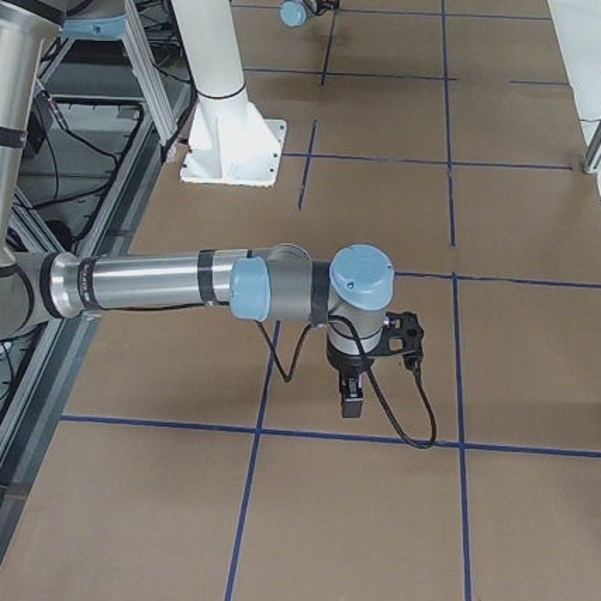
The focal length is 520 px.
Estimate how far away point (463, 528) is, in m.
0.925
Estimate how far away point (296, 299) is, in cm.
60.9
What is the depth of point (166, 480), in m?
0.972
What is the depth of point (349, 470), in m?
0.981
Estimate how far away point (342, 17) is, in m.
1.924
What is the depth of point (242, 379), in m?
1.088
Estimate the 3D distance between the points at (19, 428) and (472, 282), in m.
1.643
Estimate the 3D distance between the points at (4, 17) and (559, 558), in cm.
108.7
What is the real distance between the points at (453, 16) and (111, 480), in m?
1.878
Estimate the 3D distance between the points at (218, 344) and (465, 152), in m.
0.878
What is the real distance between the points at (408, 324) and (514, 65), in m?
1.369
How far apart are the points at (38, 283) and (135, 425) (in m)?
0.434
